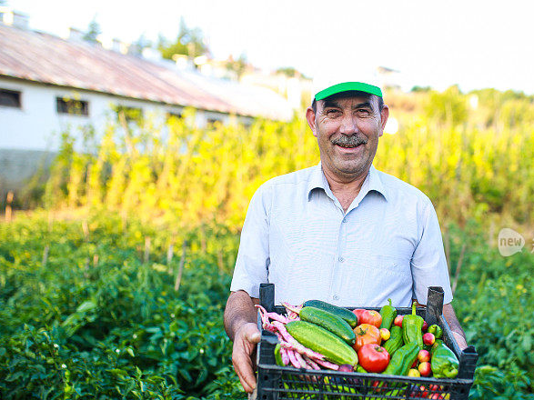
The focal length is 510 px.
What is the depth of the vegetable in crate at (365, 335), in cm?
184.2
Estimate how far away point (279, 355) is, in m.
1.680
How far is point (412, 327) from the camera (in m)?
1.909
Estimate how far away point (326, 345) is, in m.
1.709
